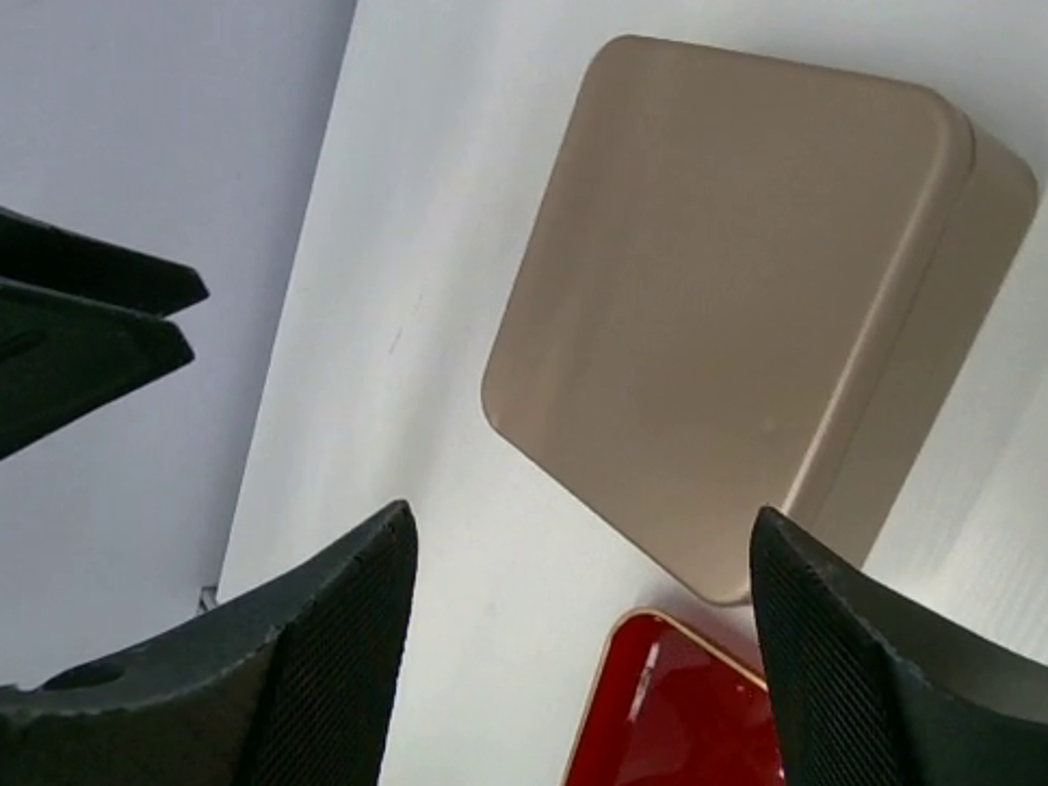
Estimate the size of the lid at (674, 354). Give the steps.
Physical span ≈ 18.0 cm
Edge pixels: (602, 517), (803, 66)
Span in pixels = sqrt((803 - 602)^2 + (517 - 66)^2) = 494 px
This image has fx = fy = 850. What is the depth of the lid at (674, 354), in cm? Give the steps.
Depth = focal length * physical span / span in pixels = 850 * 18.0 / 494 = 31.0 cm
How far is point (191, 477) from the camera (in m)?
0.78
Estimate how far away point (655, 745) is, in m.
0.39
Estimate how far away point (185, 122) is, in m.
0.66
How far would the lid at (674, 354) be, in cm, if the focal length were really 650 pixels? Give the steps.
Depth = focal length * physical span / span in pixels = 650 * 18.0 / 494 = 23.7 cm
